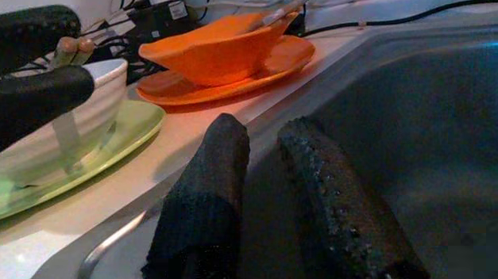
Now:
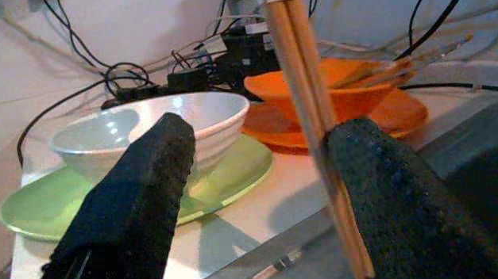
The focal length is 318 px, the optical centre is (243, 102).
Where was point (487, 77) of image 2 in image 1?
[369, 14]
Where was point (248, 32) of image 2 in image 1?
[152, 2]
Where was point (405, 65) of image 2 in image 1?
[287, 8]
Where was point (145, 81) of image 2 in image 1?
[47, 69]
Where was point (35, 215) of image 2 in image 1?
out of view
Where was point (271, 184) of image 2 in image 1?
[162, 141]
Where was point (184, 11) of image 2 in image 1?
out of view
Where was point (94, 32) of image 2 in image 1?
out of view
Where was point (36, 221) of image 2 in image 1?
out of view
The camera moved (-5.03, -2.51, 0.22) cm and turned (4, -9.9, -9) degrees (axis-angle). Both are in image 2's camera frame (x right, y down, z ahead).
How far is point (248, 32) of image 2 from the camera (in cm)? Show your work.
Match in image 1: (152, 2)
Lens distortion: small
Corrected for the turn = (152, 2) rotated by (-4, 9.9, 9) degrees = (224, 20)
Shift in x = 224 - 248 = -24 px
Pixels from centre = 224 - 243 = -19 px
Depth = (focal length * move right - pixels from centre * move ahead) / shift = (318 * (-5.03) - (-19) * 0.22) / (-24) = (-1599.54 - (-4.18)) / (-24) = -1595.36 / (-24) = 66.5 cm
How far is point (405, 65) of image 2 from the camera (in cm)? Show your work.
Match in image 1: (287, 8)
Lens distortion: small
Corrected for the turn = (287, 8) rotated by (-4, 9.9, 9) degrees = (357, 41)
Shift in x = 357 - 405 = -48 px
Pixels from centre = 357 - 243 = 114 px
Depth = (focal length * move right - pixels from centre * move ahead) / shift = (318 * (-5.03) - 114 * 0.22) / (-48) = (-1599.54 - 25.08) / (-48) = -1624.62 / (-48) = 33.8 cm
